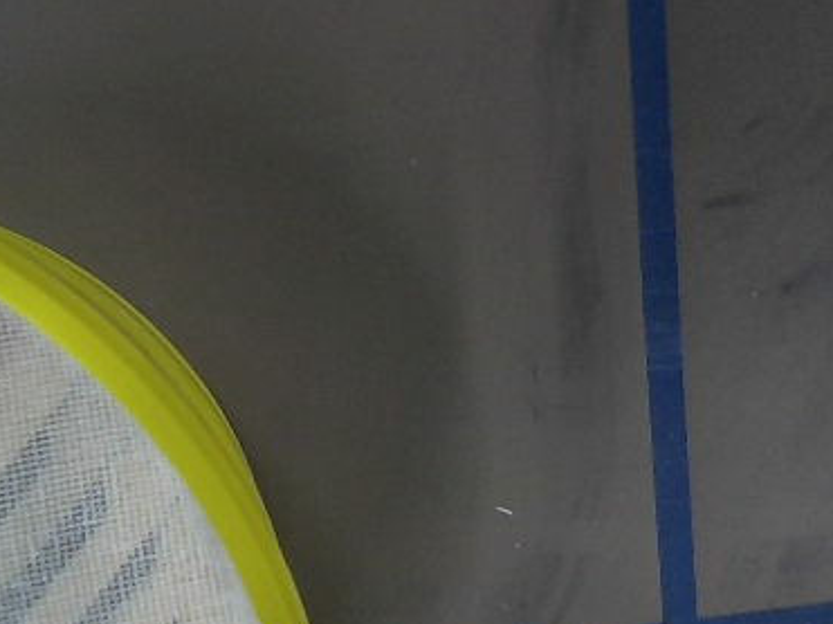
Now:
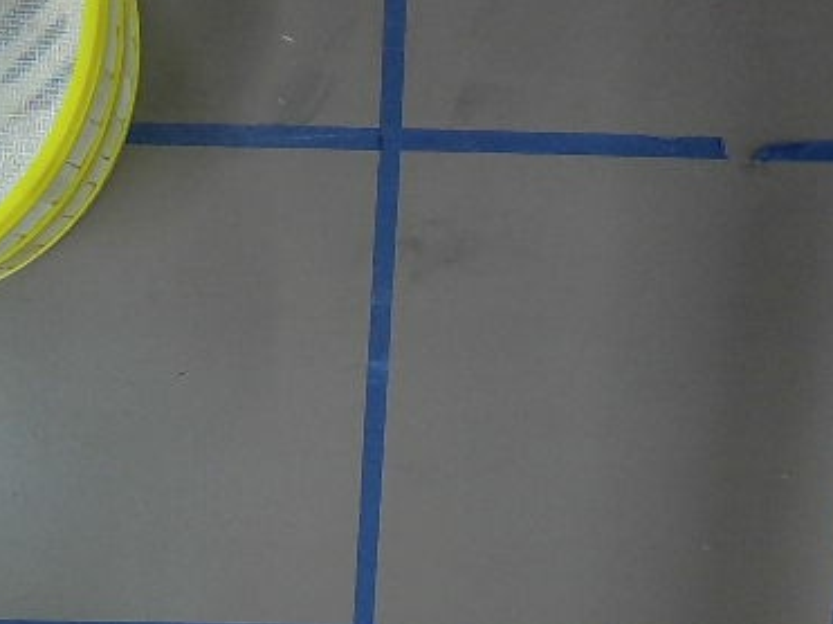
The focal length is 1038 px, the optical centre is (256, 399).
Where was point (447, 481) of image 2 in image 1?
out of view
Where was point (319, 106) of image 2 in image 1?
[566, 605]
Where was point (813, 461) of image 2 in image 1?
out of view
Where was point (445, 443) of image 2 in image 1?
out of view
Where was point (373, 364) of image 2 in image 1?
out of view
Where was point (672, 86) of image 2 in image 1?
out of view
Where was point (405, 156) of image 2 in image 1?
out of view
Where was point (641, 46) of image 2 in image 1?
out of view
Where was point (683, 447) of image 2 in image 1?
out of view
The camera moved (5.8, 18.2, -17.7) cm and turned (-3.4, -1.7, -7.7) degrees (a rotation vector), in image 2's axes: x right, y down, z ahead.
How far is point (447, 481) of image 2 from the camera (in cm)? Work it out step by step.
Same point in image 1: out of view, so can't triangulate
Depth ≈ 49.6 cm
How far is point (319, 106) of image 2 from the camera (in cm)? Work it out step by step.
Same point in image 1: (566, 605)
Lens distortion: small
Corrected for the turn = (566, 605) rotated by (3.4, 1.7, 7.7) degrees = (570, 585)
Shift in y = 585 - 106 = 479 px
Pixels from centre = 585 - 399 = 186 px
Depth = (focal length × move down - pixels from centre × move ahead) / shift = (1038 × 18.2 - 186 × (-17.7)) / 479 = (18891.6 - (-3292.2)) / 479 = 22183.8 / 479 = 46.3 cm
